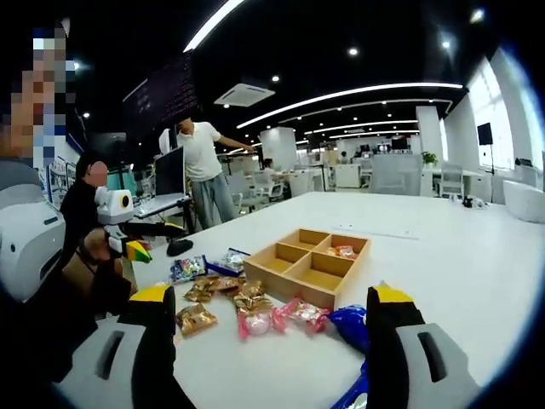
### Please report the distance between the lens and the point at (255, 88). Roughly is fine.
About 272 cm.

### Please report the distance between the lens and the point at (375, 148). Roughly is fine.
About 504 cm.

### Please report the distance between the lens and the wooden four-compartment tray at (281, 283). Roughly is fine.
About 29 cm.

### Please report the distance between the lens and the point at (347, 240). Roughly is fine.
About 40 cm.

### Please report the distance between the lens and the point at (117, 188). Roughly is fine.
About 119 cm.

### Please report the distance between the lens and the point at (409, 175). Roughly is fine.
About 100 cm.

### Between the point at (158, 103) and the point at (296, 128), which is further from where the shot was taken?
The point at (296, 128).

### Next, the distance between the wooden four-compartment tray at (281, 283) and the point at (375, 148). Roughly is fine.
About 625 cm.

